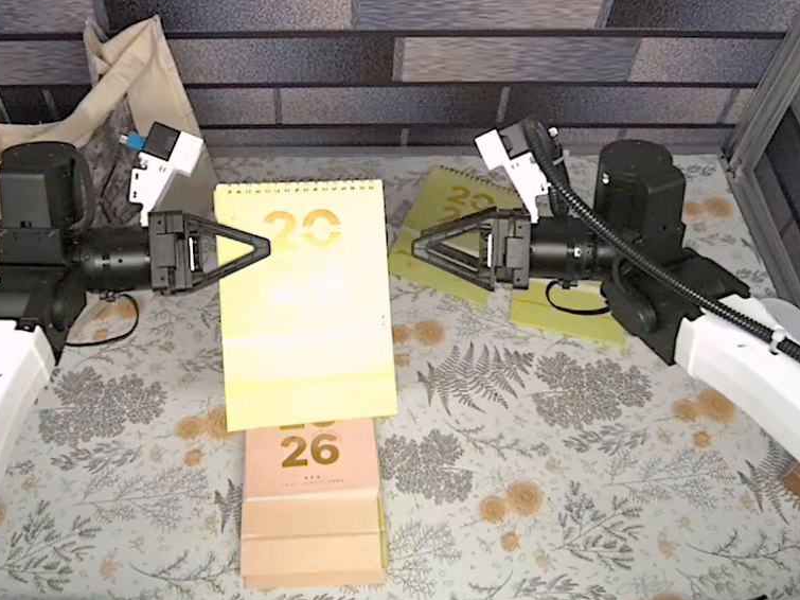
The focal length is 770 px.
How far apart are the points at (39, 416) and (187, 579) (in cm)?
28.3
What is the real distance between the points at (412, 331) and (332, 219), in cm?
39.2
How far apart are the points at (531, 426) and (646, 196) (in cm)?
44.3
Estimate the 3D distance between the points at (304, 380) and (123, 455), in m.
0.36
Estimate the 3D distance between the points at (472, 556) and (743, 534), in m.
0.31
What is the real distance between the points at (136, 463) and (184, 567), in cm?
13.8
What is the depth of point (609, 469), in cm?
90.6
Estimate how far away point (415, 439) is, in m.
0.93
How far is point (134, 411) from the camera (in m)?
0.96
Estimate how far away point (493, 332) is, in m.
1.03
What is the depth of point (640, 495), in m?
0.89
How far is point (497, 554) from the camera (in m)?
0.85
